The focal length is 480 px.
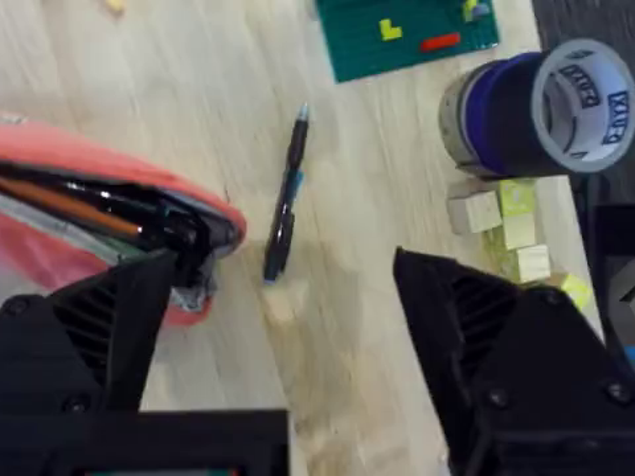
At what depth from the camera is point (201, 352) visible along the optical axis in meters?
0.369

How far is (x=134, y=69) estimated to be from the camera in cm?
34.5

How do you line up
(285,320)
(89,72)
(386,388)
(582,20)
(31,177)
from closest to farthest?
(31,177), (89,72), (285,320), (386,388), (582,20)

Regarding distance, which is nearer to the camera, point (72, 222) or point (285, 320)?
point (72, 222)

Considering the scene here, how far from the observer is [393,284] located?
41.9 centimetres

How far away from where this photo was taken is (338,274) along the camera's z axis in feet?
1.320

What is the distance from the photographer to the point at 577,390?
11.9 cm

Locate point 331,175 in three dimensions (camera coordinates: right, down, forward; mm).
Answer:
(11, -52, 397)

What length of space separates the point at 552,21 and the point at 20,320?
1.648m

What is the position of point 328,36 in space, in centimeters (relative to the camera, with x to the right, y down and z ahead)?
(0.9, -16.3, 39.0)

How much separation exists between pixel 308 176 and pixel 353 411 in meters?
0.200

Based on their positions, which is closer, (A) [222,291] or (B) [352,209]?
(A) [222,291]

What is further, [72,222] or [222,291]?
[222,291]

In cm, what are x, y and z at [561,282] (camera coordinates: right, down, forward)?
(21.1, 3.8, 43.8)

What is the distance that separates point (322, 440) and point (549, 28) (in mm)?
1453

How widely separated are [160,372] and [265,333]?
0.277 ft

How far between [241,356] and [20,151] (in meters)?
0.218

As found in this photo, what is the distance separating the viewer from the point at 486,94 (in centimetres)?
38.4

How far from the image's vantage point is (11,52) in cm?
31.8

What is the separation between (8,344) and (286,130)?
291mm

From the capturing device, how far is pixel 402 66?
16.18 inches

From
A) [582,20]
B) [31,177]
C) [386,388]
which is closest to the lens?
[31,177]

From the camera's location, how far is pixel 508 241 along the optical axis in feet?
1.373
